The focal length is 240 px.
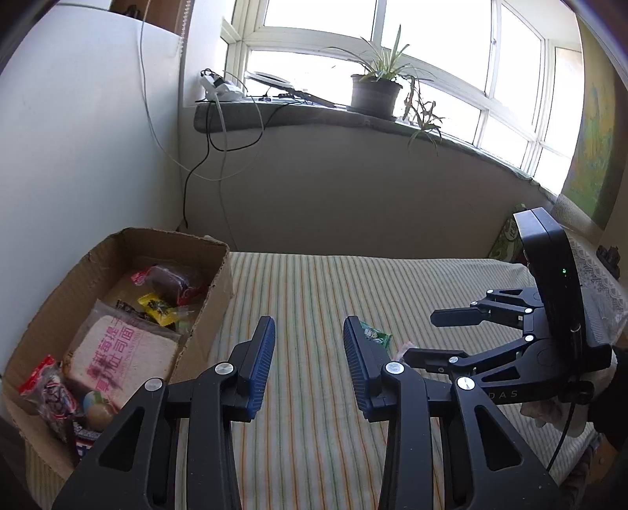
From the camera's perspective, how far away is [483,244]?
0.815 m

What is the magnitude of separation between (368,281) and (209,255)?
19.8 cm

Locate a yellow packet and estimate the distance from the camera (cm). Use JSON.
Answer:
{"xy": [159, 308], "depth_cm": 20.1}

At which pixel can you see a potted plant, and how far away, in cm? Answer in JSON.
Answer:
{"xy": [377, 92], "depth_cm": 49.7}

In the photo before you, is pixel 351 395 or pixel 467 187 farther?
pixel 467 187

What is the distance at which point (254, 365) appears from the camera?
8.2cm

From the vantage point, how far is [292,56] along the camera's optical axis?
93.1 centimetres

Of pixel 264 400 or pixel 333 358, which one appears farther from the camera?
pixel 333 358

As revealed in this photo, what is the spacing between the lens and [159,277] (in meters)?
0.212

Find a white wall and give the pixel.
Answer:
(79, 157)

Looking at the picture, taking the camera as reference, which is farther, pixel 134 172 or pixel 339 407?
pixel 134 172

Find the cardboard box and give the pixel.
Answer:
(35, 326)

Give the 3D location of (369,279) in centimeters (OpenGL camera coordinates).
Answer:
(7.9, -2.5, -31.2)

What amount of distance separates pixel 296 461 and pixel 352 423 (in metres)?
0.056

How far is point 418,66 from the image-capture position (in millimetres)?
958

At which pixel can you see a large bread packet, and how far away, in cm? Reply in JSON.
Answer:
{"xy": [118, 357], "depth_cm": 13.3}

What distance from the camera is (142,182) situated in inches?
14.59

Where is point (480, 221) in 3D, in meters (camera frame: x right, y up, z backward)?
(0.644, 0.148, -0.738)

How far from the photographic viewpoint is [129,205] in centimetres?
33.8

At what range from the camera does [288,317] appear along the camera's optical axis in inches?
9.77

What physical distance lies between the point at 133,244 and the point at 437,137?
736mm

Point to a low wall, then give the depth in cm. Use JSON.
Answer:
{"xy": [353, 196], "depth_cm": 63.2}

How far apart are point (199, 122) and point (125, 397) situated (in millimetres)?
573
